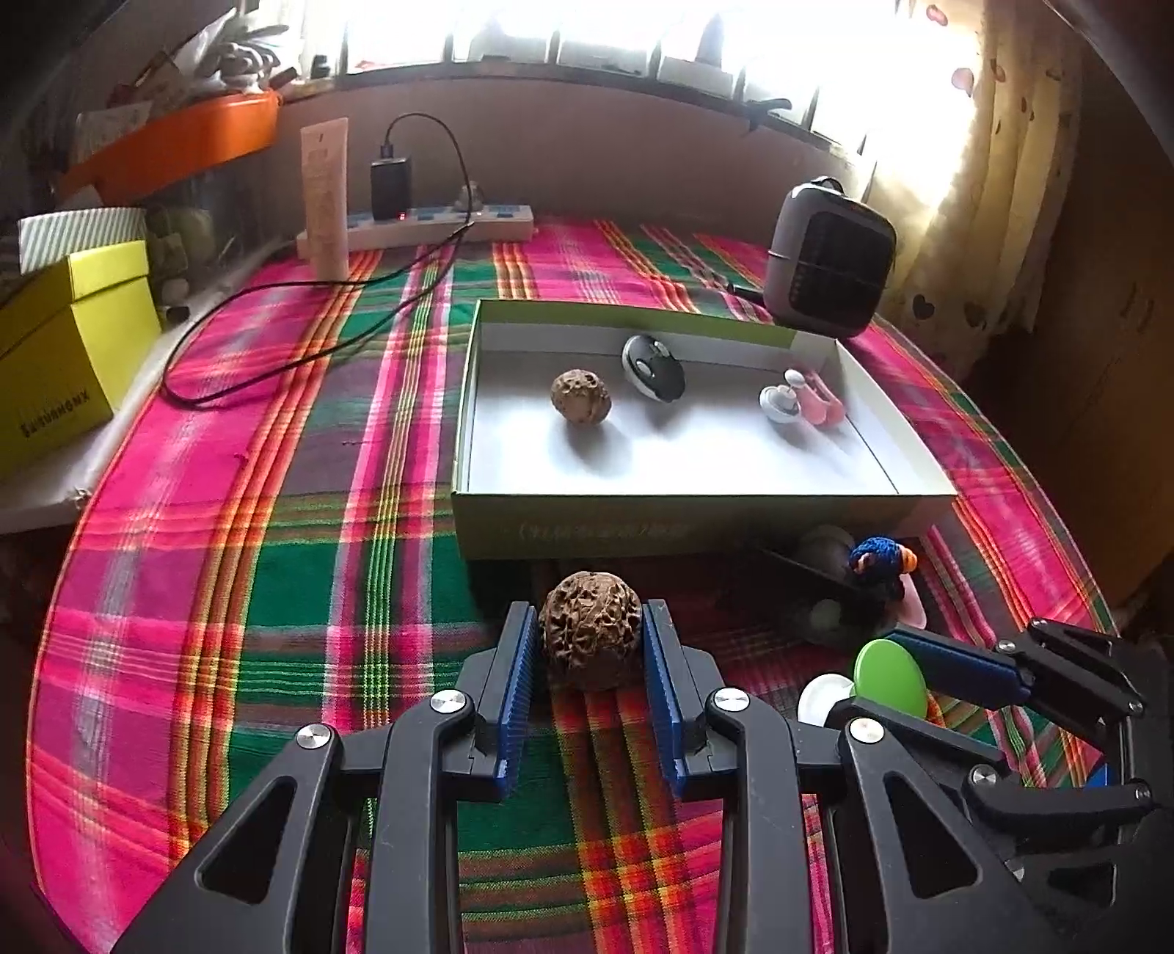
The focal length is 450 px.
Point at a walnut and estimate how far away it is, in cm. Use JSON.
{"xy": [593, 610], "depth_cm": 10.7}
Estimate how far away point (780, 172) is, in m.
0.526
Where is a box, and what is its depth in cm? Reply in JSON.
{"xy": [698, 472], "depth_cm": 20.7}
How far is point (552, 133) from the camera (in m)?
0.449
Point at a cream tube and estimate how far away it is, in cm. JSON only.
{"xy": [323, 183], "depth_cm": 24.4}
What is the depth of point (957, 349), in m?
0.665
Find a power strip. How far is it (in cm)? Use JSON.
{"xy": [499, 223], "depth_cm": 38.5}
